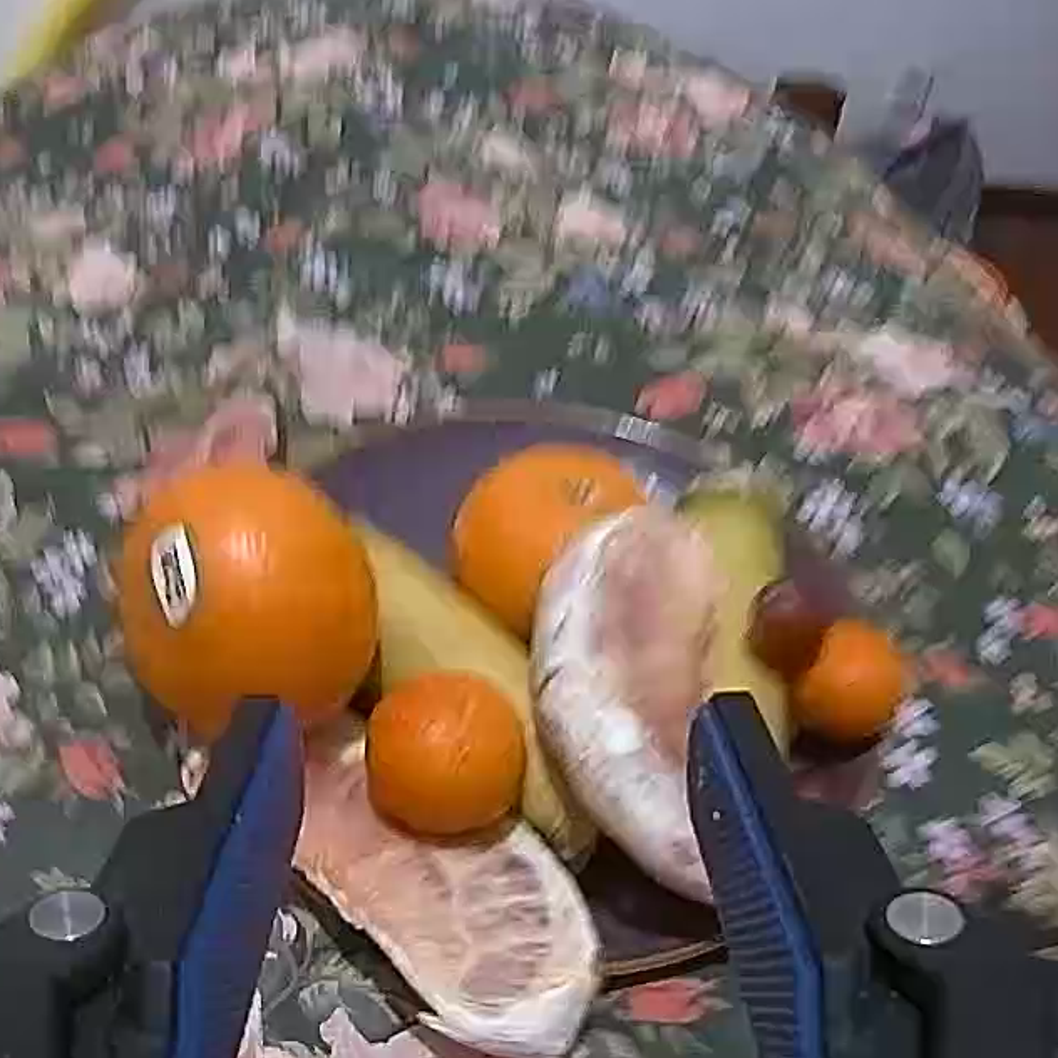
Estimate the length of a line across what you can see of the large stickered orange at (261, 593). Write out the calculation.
Real size ≈ 6.0 cm
Endpoints: (119, 614), (371, 577)
Size in the image = √((371 - 119)² + (614 - 577)²) = 255 px
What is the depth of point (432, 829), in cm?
21.8
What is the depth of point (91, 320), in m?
0.450
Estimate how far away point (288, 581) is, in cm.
22.2
